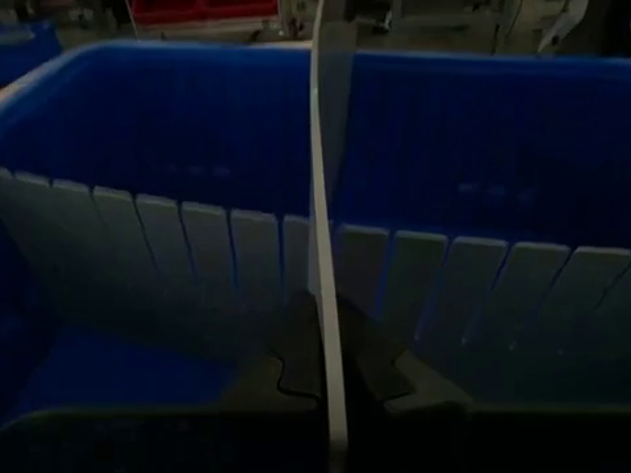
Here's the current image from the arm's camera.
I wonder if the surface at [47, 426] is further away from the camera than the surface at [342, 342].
Nope.
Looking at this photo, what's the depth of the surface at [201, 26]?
124.4 in.
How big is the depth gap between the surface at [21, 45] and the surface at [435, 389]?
81.5 in.
